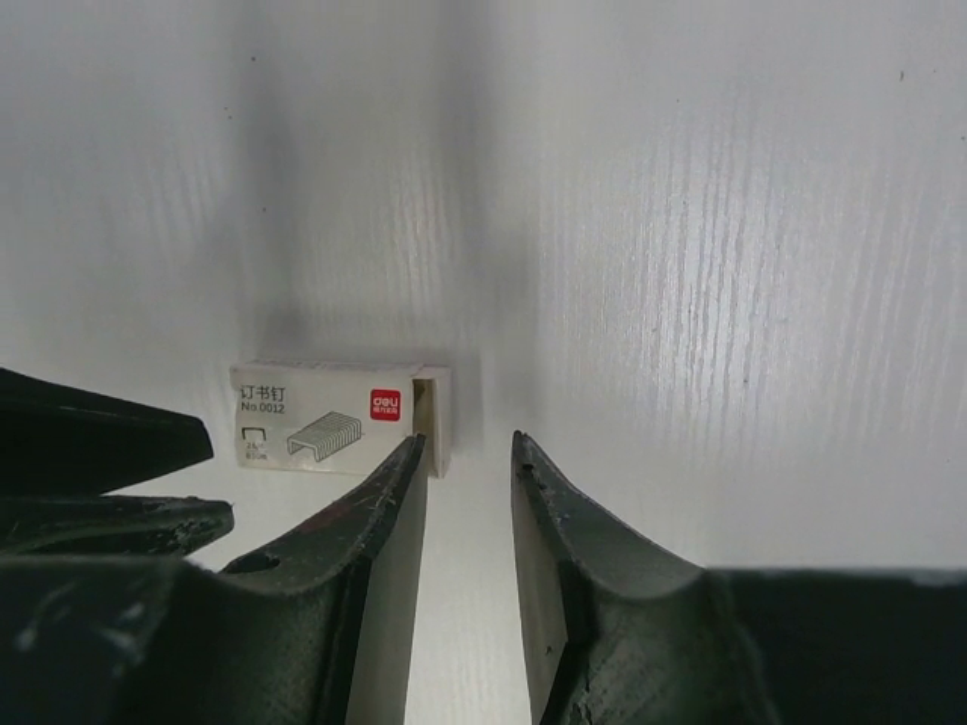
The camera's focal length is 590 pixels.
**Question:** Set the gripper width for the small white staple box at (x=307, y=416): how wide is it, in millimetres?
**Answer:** 31

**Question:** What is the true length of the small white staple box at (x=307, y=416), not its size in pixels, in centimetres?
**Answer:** 6.1

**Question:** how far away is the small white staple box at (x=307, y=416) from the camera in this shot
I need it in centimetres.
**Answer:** 16.6

